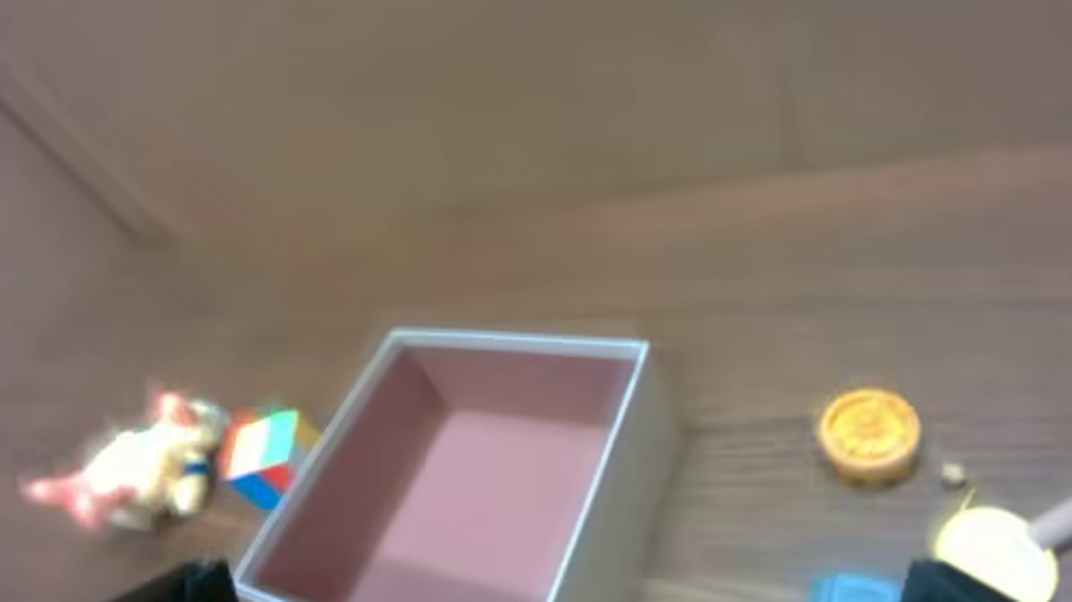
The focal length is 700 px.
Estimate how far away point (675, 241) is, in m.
0.58
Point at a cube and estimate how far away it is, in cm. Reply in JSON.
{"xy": [273, 439], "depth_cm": 51.7}
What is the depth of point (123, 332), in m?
0.83
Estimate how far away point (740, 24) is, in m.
0.52
